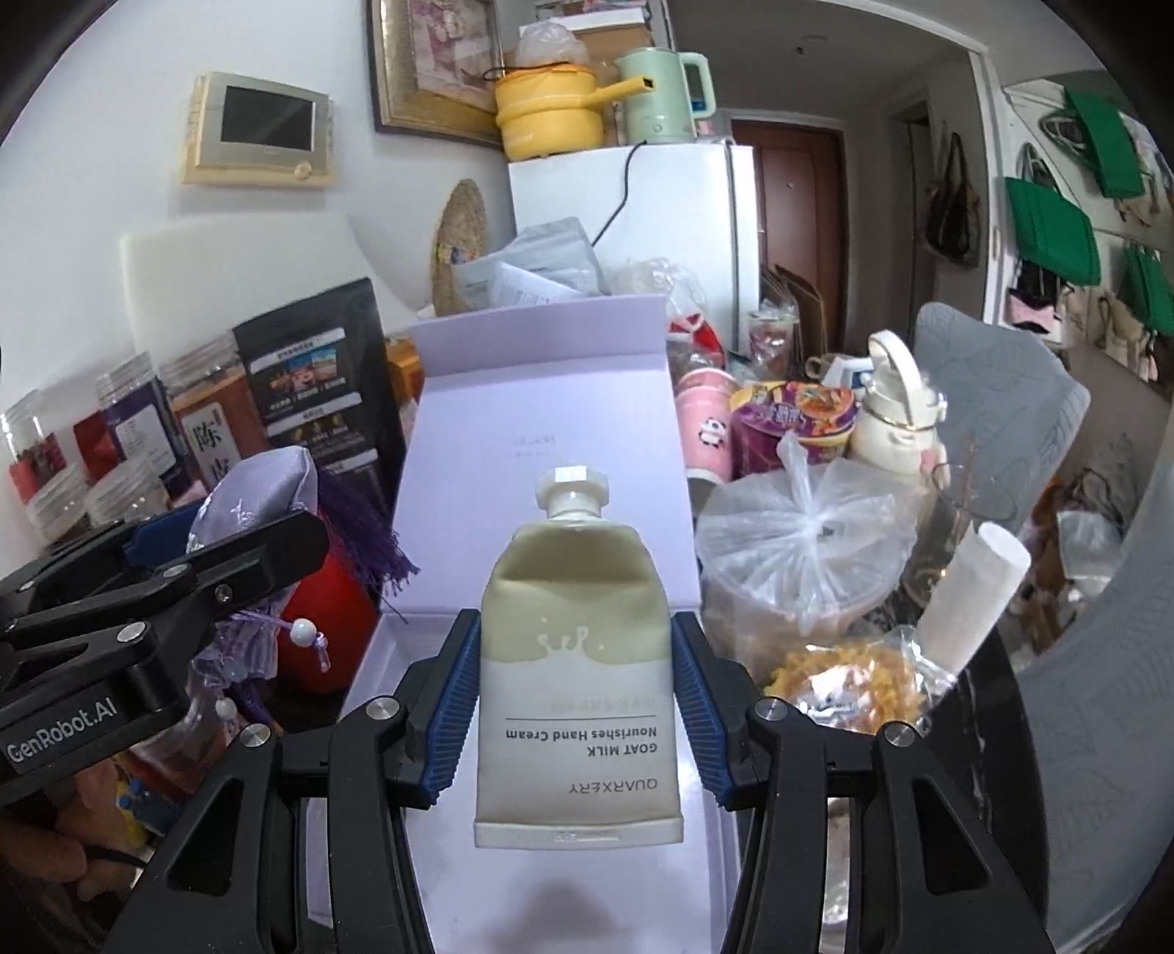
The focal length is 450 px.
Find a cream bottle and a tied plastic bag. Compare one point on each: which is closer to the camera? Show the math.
Cream bottle: at (577, 743), depth: about 9.3 cm
Tied plastic bag: at (800, 548), depth: about 25.1 cm
Comparison: 9.3 < 25.1
Closer: cream bottle
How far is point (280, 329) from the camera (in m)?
0.281
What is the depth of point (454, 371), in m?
0.394
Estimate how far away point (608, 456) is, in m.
0.332
